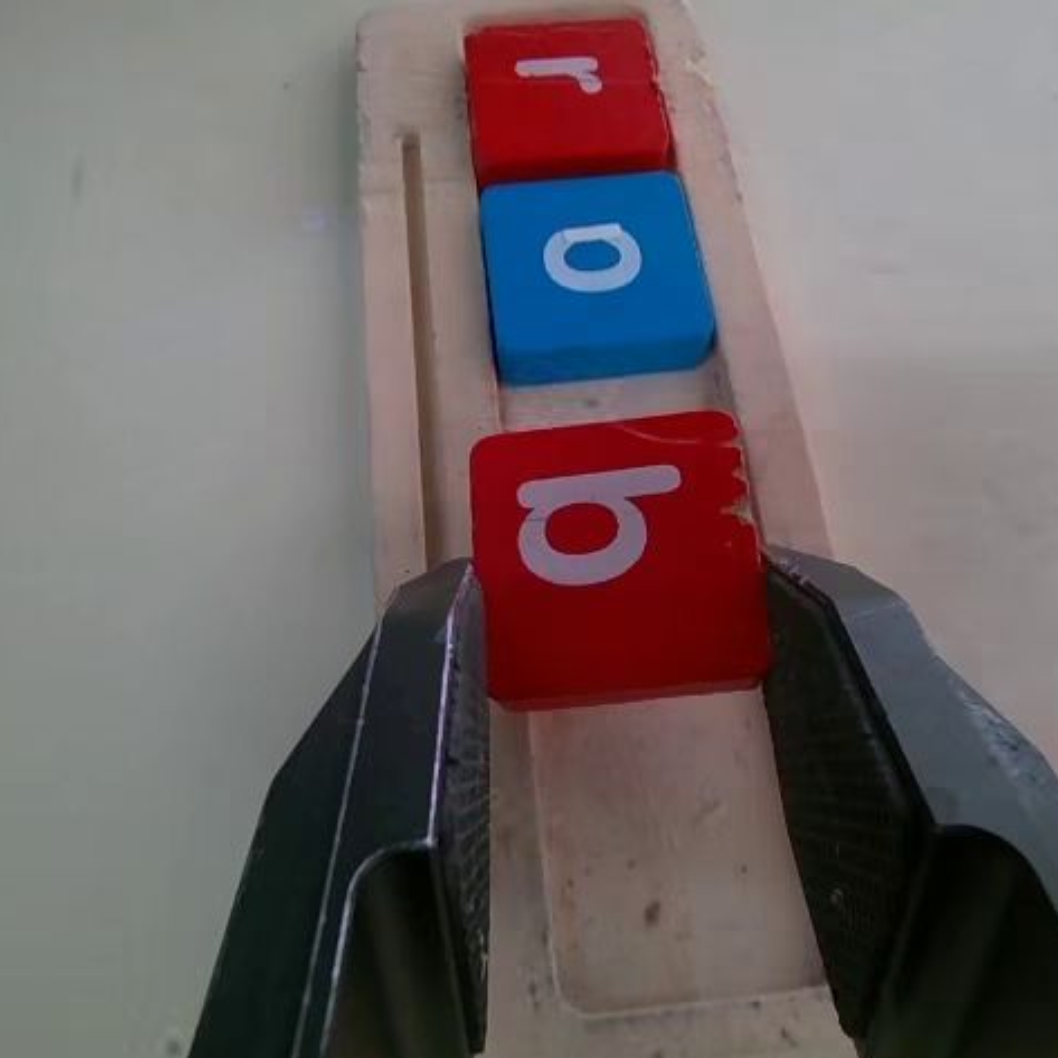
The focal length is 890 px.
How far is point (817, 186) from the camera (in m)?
0.15
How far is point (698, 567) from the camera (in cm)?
9.5
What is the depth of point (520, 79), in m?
0.14
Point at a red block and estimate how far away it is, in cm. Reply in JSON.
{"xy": [560, 99], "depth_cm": 14.0}
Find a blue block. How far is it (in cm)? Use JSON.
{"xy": [596, 276], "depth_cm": 12.8}
